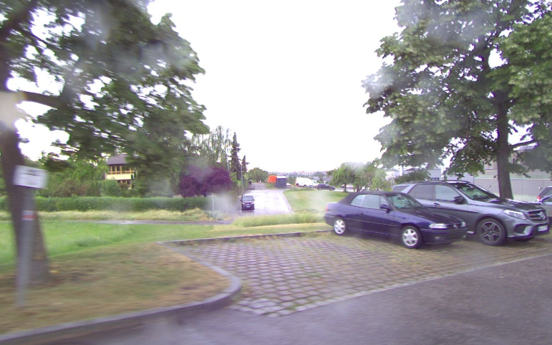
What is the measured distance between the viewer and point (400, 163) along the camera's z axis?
534 inches

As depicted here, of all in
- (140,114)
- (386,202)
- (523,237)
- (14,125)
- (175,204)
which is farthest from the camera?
(175,204)

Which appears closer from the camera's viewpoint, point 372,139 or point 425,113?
point 425,113

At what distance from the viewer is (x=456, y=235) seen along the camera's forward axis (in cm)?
925

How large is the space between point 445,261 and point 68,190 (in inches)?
1928

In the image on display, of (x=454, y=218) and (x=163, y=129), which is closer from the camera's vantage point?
(x=163, y=129)

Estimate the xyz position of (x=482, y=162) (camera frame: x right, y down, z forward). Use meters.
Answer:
(8.02, -0.37, 14.61)

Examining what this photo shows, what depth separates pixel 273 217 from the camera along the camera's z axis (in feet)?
75.9

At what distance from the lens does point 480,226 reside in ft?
34.1

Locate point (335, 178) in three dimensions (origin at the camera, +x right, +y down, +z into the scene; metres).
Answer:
(10.82, 1.02, 67.50)

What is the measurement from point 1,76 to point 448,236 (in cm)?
953

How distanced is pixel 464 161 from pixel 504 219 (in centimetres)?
283

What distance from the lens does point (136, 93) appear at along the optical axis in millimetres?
6997

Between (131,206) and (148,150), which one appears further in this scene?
(131,206)

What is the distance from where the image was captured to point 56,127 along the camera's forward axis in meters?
4.62

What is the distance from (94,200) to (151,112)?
143ft

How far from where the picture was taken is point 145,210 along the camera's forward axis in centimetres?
4491

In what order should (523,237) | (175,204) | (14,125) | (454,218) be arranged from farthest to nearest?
1. (175,204)
2. (523,237)
3. (454,218)
4. (14,125)

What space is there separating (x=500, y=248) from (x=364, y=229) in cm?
335

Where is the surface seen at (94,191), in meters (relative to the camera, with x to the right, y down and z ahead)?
(-24.37, 2.45, 48.21)

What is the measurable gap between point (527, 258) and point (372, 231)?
3.55 metres

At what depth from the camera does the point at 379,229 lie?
10113mm

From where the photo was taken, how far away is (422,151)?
1175 cm
